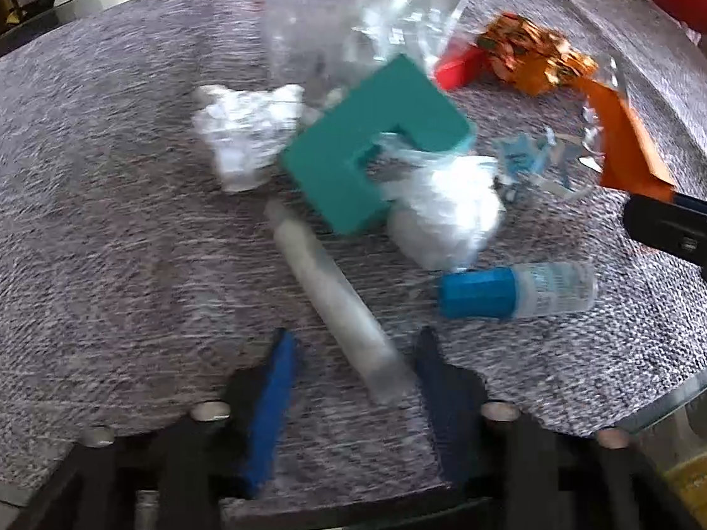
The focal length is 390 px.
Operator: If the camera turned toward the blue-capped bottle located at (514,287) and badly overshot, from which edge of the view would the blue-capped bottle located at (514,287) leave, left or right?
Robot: left
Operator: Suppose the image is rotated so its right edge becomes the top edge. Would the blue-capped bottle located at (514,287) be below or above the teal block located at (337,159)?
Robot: above
